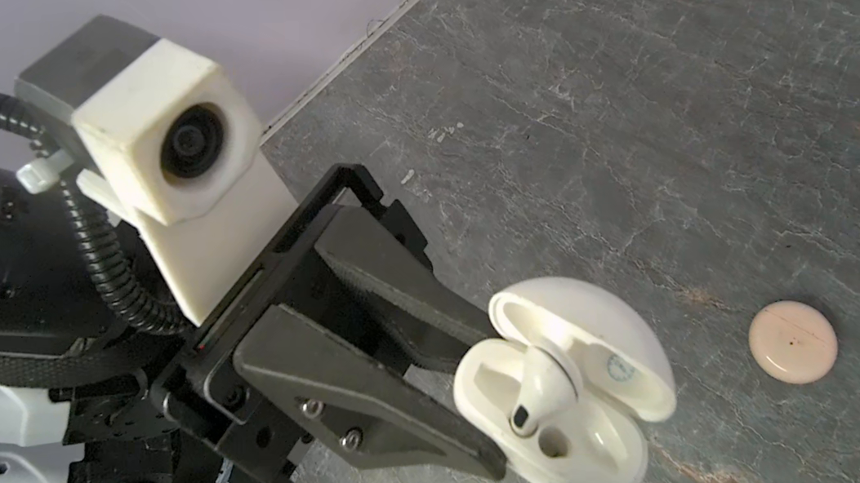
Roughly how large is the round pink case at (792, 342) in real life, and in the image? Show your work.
True size ≈ 4.9 cm
Edge pixels: (775, 378), (810, 307)
Size in the image = √((810 − 775)² + (378 − 307)²) = 79 px
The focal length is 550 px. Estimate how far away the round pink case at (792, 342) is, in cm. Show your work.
Depth = focal length × true size / size in the image = 550 × 4.9 / 79 = 34.1 cm
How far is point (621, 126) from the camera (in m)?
0.472
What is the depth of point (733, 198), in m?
0.417
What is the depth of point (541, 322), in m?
0.133
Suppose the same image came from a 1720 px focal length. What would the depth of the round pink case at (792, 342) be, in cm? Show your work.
Depth = focal length × true size / size in the image = 1720 × 4.9 / 79 = 106.7 cm
